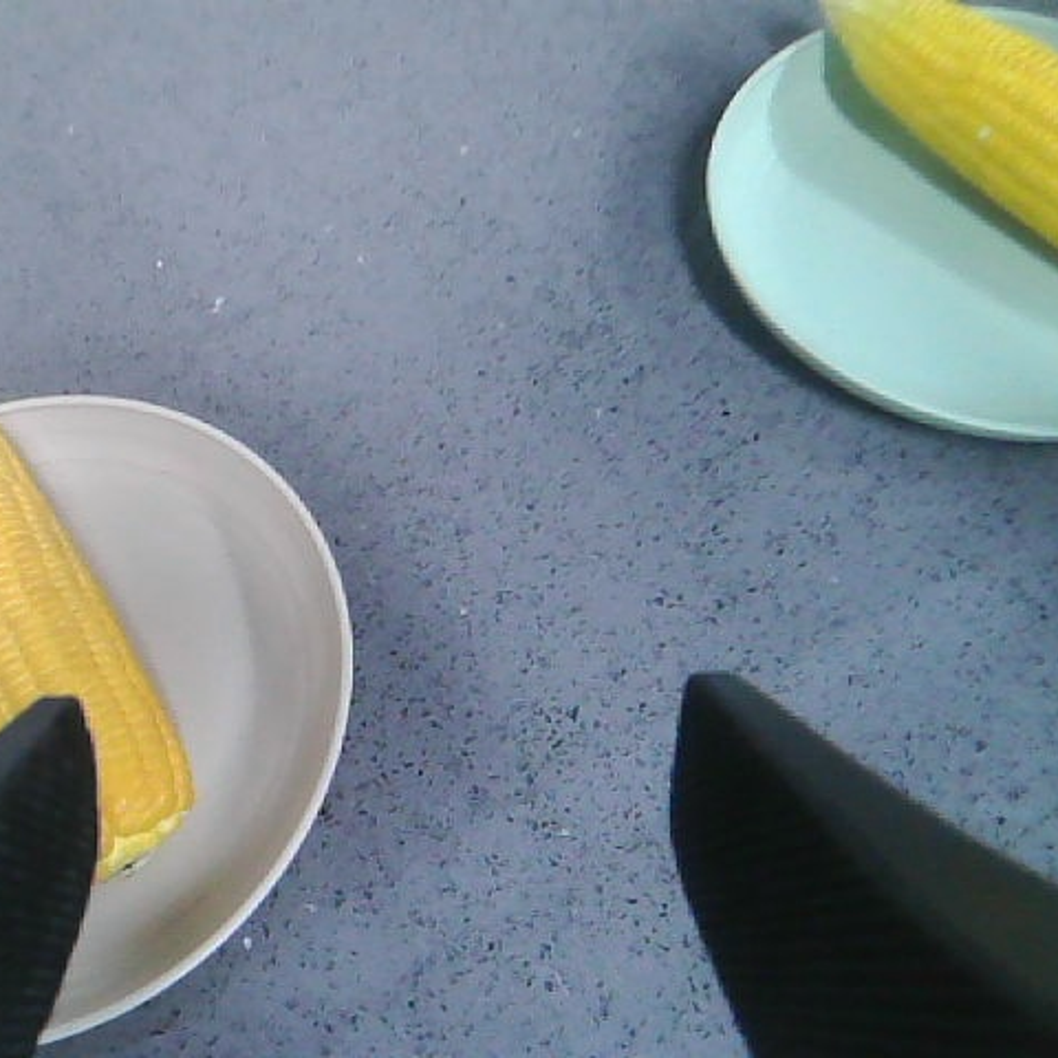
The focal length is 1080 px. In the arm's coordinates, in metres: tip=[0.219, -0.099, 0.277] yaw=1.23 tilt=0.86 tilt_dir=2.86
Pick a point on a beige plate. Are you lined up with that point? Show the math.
Beige plate: at (256, 598)
Going straight down, the gripper lands at: (415, 935)
Offset right in the picture: about -0.050 m
Offset up in the picture: about 0.099 m
Picture right, in the arm's axes = (cos(yaw), sin(yaw)) = (cos(1.23), sin(1.23)) = (0.334, 0.942)
Picture up, in the arm's axes = (-sin(yaw), cos(yaw)) = (-0.942, 0.334)
Move = offset right * picture right + offset up * picture up = -0.050 * (0.334, 0.942) + 0.099 * (-0.942, 0.334) = (-0.110, -0.014) m
New position = tip + move = (0.219, -0.099) + (-0.110, -0.014) = (0.109, -0.113) m
Length of the move = sqrt((-0.110)^2 + (-0.014)^2) = 0.111 m
Lined up (within 0.02 m)? 0.111 >= 0.02, so no
